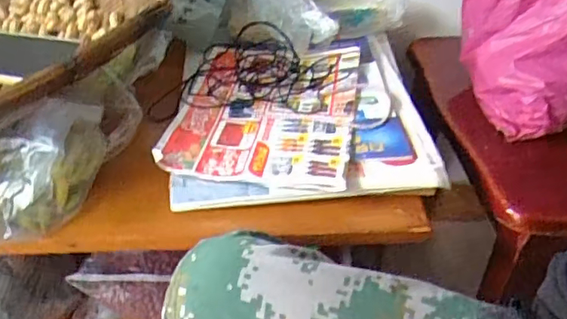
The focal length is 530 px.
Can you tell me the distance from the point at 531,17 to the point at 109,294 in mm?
644

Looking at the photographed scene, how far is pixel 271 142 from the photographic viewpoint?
22.60 inches

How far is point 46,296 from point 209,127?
1.196ft

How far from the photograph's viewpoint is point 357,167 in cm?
55.2

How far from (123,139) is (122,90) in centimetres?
6.7

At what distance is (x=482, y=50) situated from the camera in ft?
2.171

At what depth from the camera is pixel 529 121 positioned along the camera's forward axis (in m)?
0.618

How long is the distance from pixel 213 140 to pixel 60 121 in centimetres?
16.8

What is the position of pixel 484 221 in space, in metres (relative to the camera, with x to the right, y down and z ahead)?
(0.418, 0.129, 1.133)

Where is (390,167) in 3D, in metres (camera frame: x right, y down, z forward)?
(0.110, 0.008, 0.553)

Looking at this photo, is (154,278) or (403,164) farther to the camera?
(154,278)

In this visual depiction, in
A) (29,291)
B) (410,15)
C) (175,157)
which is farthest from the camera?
(410,15)

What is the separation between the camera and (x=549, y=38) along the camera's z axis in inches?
23.82

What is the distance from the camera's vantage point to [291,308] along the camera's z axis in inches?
16.27

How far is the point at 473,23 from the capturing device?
678mm

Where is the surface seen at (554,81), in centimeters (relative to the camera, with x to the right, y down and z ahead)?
(30.3, -8.8, 61.3)

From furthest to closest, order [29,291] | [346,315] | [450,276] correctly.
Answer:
[450,276] → [29,291] → [346,315]

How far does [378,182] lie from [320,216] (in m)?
0.068

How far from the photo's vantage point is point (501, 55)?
642mm

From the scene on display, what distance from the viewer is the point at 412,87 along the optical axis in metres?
0.889

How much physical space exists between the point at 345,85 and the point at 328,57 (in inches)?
2.65

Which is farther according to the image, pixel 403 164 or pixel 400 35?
pixel 400 35
